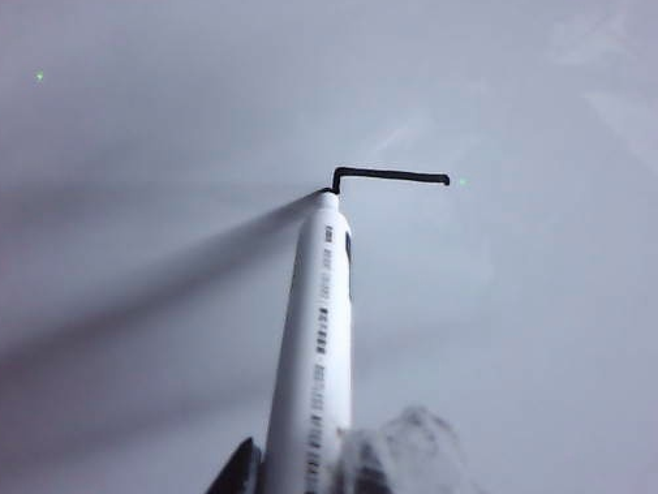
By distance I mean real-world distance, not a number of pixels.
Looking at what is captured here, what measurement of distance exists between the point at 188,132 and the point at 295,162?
3.5 cm

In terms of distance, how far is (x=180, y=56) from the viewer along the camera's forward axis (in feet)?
0.600

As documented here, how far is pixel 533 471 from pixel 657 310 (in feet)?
0.260

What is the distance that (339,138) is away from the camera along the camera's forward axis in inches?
7.18

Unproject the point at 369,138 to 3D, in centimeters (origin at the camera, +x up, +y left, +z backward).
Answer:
(3.3, -1.2, -18.0)

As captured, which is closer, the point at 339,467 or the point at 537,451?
the point at 339,467

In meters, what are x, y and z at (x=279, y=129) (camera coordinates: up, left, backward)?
(0.037, 0.015, -0.185)

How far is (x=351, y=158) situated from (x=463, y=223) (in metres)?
0.041

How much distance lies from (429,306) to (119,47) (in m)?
0.129

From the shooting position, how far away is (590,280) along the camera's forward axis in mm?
188

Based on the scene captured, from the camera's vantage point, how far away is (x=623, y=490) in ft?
0.739

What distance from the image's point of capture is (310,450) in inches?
3.71

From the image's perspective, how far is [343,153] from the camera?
0.184m

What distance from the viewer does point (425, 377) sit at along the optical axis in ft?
0.704

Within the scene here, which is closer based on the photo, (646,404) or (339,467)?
(339,467)

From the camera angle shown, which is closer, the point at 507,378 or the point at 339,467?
the point at 339,467

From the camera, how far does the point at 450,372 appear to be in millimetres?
213

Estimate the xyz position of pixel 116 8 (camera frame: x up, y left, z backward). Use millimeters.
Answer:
(72, 64, -180)

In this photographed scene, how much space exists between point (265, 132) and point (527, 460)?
0.508 ft

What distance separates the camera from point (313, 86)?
17.8 centimetres

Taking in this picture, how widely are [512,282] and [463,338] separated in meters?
0.027
